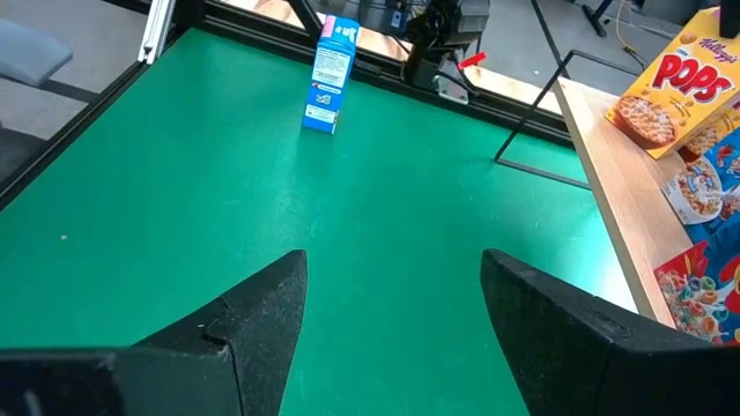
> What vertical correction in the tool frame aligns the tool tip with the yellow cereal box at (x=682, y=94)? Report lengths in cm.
The up/down offset of the yellow cereal box at (x=682, y=94) from the tool axis, in the tool frame, is 3.1 cm up.
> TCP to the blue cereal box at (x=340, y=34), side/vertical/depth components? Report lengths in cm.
Seen from the gripper's frame, the fingertips reach the blue cereal box at (x=340, y=34) by moving 4.0 cm to the left, 8.8 cm up and 36.2 cm forward.
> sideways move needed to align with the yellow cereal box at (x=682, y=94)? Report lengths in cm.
With respect to the gripper tips, the lateral displacement of the yellow cereal box at (x=682, y=94) is 28.6 cm to the right.
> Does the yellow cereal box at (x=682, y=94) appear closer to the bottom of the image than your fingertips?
No.
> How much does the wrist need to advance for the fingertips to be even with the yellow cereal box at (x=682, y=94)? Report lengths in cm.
The approach-axis offset between the TCP and the yellow cereal box at (x=682, y=94) is 26.9 cm.
